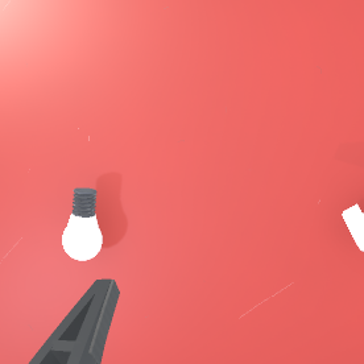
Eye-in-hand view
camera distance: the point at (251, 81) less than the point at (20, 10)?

Yes

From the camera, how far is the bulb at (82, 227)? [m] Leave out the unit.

0.193

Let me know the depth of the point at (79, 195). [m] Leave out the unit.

0.193

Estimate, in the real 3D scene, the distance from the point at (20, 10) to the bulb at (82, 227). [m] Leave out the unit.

0.129

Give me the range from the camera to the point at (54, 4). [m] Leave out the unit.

0.205

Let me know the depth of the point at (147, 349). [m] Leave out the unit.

0.210

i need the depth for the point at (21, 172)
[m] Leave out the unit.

0.222

